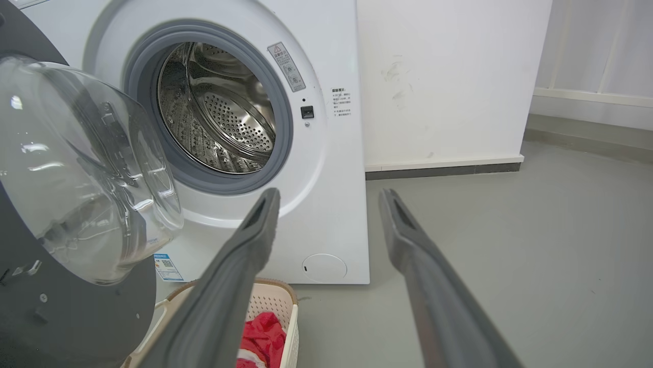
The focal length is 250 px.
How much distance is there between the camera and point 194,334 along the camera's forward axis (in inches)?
2.21

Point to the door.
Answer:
(76, 317)

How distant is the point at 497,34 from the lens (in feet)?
2.777

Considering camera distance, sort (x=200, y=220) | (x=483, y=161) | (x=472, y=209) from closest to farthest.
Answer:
(x=200, y=220)
(x=472, y=209)
(x=483, y=161)

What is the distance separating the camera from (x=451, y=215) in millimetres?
886

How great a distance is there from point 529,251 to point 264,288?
0.745 metres

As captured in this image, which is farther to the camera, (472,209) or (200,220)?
(472,209)

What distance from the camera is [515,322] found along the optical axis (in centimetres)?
54.8

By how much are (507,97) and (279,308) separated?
1.077 meters

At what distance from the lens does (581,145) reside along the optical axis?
1167 mm

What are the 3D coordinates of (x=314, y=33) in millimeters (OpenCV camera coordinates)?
(-14, -226, 383)

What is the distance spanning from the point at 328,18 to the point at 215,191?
424 millimetres

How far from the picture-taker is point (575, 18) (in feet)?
3.526

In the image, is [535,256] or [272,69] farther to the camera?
[535,256]

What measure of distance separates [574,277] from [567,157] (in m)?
0.779

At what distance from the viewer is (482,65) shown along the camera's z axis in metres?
0.898

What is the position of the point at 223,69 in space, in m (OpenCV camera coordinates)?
(-0.319, -0.359, 0.800)

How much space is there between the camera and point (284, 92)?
453 millimetres
